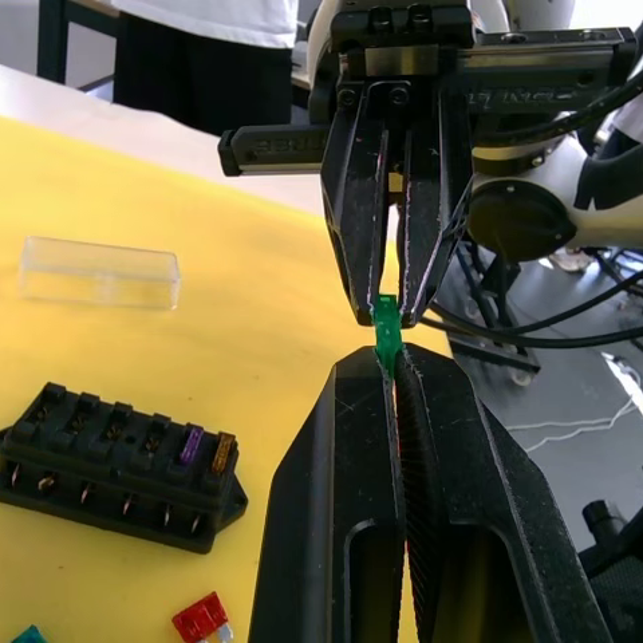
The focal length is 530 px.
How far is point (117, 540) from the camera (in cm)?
21.3
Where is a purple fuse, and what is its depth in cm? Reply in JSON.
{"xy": [196, 432], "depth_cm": 22.3}
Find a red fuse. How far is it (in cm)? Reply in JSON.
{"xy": [202, 619], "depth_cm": 19.3}
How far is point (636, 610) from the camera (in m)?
0.674
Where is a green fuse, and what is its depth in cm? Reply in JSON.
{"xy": [386, 315], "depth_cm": 9.7}
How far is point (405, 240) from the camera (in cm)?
11.3
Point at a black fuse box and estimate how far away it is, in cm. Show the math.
Location: (89, 461)
Edges: (105, 527), (136, 411)
Span in pixels = √((136 - 105)² + (527 - 411)²) = 120 px
Physical span ≈ 4.8 cm
Distance = focal length · physical span / span in pixels = 530 · 4.8 / 120 = 21.2 cm
